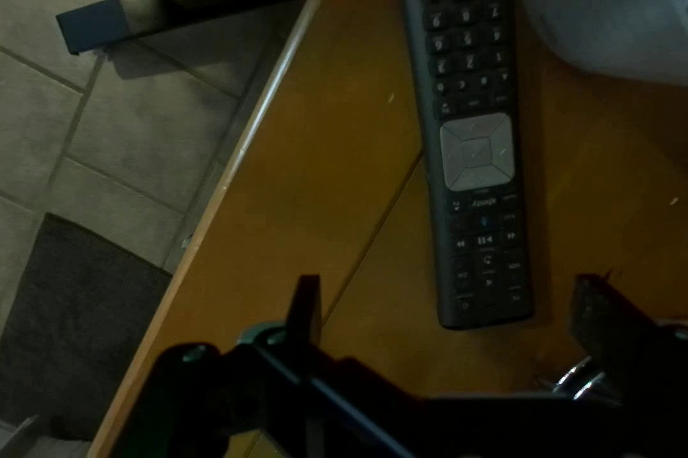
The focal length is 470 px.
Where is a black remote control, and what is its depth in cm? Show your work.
Pixel: (481, 242)
Edges: (425, 165), (518, 158)
Apparent size = sqrt((518 - 425)^2 + (165 - 158)^2) = 93 px
Actual size ≈ 4.5 cm
Depth = focal length * actual size / apparent size = 470 * 4.5 / 93 = 22.7 cm
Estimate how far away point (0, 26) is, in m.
1.000
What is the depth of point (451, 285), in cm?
24.1
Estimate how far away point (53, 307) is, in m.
1.175
